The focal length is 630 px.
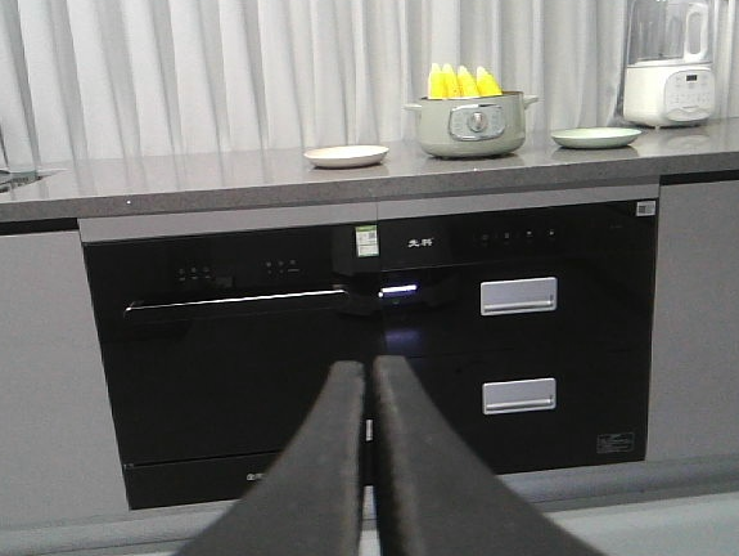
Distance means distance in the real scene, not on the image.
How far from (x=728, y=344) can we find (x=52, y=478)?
150.4cm

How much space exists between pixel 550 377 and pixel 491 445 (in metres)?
0.208

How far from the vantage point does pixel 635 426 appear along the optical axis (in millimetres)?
1492

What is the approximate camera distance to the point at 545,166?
130.0 centimetres

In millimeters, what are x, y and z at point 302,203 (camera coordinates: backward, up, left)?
(-1277, 148, 134)

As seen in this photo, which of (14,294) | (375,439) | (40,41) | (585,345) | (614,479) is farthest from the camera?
(40,41)

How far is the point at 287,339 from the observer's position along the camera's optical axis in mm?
1348

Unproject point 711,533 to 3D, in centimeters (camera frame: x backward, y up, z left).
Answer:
(-148.4, -56.8, -76.3)

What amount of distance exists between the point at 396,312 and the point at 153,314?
496 millimetres

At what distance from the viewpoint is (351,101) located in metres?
1.871

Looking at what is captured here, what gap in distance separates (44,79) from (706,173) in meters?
1.706

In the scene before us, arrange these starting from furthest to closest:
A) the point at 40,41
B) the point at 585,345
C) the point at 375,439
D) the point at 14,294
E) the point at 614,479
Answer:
1. the point at 40,41
2. the point at 614,479
3. the point at 585,345
4. the point at 14,294
5. the point at 375,439

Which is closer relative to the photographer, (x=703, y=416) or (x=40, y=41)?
(x=703, y=416)

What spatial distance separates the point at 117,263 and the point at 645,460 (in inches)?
48.85

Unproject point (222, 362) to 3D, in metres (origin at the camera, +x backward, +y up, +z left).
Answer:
(-1.357, -0.176, 0.306)

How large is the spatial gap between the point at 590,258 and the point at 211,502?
988 mm

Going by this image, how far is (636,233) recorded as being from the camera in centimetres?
135.2

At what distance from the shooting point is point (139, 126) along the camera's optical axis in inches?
73.01

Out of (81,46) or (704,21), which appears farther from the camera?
(81,46)

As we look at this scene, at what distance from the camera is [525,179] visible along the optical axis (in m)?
1.293

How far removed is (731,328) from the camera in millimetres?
1447

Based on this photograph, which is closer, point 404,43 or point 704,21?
point 704,21

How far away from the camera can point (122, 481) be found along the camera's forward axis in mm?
1432
